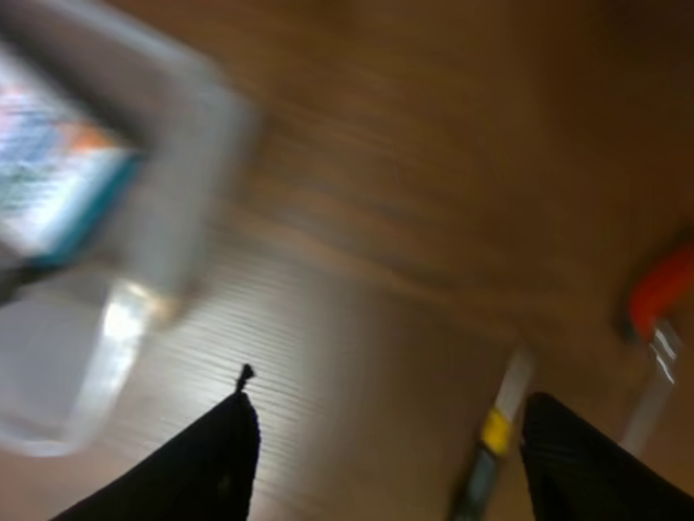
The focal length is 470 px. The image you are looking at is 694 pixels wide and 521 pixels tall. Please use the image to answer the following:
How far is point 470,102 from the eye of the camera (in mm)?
259

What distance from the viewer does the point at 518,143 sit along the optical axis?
261mm

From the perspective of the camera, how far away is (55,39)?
0.891 feet

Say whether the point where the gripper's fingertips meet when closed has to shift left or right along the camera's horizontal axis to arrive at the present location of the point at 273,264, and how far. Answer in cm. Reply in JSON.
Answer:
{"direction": "left", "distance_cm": 5.2}

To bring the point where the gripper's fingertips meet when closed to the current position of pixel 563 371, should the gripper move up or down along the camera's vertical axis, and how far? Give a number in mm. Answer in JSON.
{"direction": "down", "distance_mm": 37}

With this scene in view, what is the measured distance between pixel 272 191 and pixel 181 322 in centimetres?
10.4

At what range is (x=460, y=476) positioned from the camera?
319 millimetres

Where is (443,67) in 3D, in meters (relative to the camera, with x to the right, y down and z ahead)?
(0.054, -0.107, 0.256)

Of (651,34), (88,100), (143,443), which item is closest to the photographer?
(651,34)

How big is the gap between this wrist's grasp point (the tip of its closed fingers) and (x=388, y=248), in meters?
0.195

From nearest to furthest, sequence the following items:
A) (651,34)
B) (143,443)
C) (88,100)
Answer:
(651,34) < (88,100) < (143,443)

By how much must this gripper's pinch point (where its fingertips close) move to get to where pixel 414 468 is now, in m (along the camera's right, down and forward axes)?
(0.039, 0.109, 0.226)

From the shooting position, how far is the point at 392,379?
305 millimetres

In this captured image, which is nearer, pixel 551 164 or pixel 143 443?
pixel 551 164

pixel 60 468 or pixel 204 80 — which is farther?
pixel 60 468

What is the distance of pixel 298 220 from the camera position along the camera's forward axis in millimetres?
285

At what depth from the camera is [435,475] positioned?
1.051ft

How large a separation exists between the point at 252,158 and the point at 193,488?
0.231 m

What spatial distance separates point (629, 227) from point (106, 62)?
0.317 meters

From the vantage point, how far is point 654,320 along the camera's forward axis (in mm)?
279

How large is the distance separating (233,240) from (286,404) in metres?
0.114

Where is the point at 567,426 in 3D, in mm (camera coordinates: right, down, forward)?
(36, 27, 73)

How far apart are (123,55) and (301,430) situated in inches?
9.92

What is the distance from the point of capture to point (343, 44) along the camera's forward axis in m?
0.258

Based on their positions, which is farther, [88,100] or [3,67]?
[88,100]

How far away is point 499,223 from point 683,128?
4.60 inches

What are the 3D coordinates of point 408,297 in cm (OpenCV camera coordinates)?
(3.9, 2.3, 29.0)
